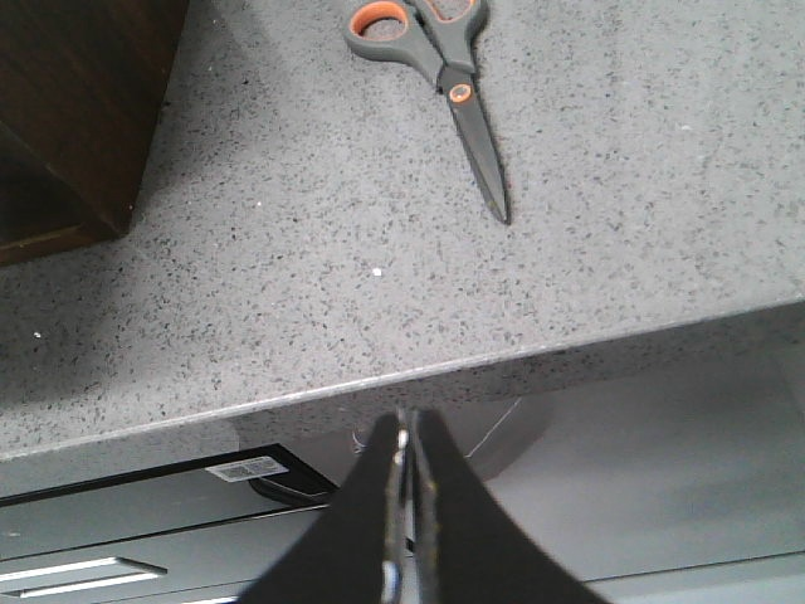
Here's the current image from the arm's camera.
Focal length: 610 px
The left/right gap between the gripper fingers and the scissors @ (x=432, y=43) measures 0.7 inches to the right.
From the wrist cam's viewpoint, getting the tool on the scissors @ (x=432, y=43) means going up.
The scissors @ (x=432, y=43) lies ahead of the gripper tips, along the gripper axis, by 10.5 inches.
